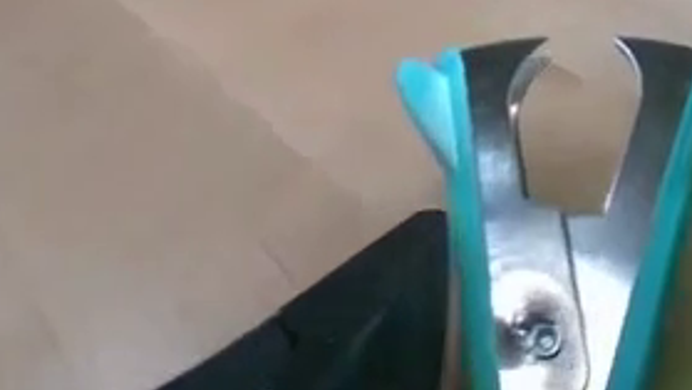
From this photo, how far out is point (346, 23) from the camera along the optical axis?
152 millimetres

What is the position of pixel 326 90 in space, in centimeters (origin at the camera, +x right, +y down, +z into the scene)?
(-0.3, -1.8, 14.1)

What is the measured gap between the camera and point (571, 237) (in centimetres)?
11.1

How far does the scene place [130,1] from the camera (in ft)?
0.584

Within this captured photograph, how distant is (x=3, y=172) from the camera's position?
0.445ft

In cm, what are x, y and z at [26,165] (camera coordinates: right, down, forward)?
(-4.7, -0.5, 13.6)

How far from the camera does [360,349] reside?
0.237 feet

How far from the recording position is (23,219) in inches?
5.00

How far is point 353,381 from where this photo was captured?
7.0cm

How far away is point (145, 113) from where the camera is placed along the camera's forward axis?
0.140 metres

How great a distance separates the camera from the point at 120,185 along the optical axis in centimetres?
12.8
